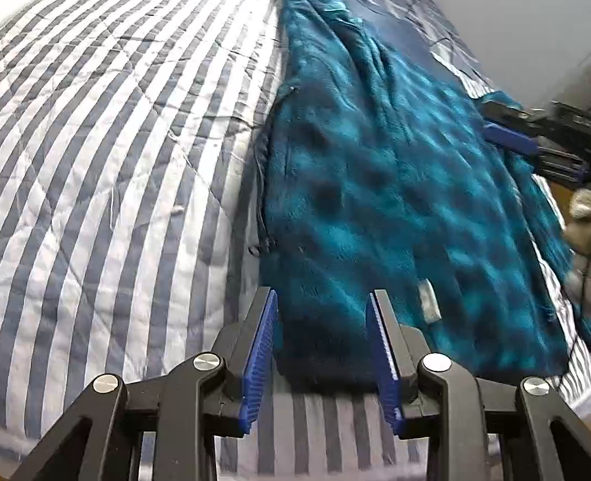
[request] quick check: the striped bed at column 60, row 173 or the teal plaid fleece jacket at column 373, row 173 closer to cam?
[reply] striped bed
[request] Check: pixel column 414, row 179 nearer than 20 cm to camera?
[reply] No.
[request] How far back from the lens is pixel column 368, row 392, in cm? Roughly is fine.
[reply] 21
[request] Kindly provide the distance between the teal plaid fleece jacket at column 373, row 173 and pixel column 406, row 288. Report lengths in cm. Roughly is fine.
[reply] 10
[request] how far is the striped bed at column 60, row 173 from pixel column 133, row 180 in real life
Report lengths in cm. Roughly is fine.
[reply] 6
